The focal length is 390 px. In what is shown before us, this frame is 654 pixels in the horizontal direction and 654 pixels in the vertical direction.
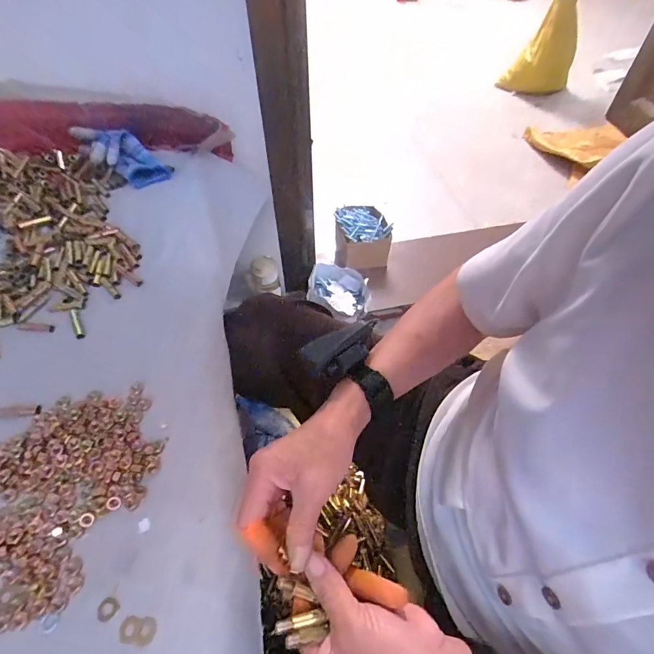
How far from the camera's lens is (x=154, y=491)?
372 mm

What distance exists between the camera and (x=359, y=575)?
11.68 inches

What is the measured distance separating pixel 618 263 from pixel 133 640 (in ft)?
1.444

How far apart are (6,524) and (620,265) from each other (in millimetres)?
525

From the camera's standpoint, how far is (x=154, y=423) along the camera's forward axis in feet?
1.360

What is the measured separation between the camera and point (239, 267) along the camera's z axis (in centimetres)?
107.4

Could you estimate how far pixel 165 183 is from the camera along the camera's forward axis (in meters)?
0.669

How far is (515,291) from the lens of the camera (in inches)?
11.95

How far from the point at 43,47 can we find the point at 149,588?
80.7cm

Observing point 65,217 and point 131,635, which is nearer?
point 131,635

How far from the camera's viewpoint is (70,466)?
0.386 m

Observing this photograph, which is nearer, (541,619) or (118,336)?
(541,619)

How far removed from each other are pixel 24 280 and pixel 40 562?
356 mm

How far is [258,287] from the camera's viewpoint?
3.296 ft

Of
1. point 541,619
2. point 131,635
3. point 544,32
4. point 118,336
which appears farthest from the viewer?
point 544,32

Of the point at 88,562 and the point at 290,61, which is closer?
the point at 88,562

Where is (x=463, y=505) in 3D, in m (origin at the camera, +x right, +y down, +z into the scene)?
(0.125, 0.164, 0.358)

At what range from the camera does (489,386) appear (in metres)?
0.418

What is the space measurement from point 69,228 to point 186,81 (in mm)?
364

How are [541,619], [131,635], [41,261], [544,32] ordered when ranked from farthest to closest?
[544,32], [41,261], [131,635], [541,619]

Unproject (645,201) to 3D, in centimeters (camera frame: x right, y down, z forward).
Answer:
(17.0, -6.7, 20.8)

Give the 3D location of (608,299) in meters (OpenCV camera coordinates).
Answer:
(0.162, -0.016, 0.224)

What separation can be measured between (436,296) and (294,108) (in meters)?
0.589
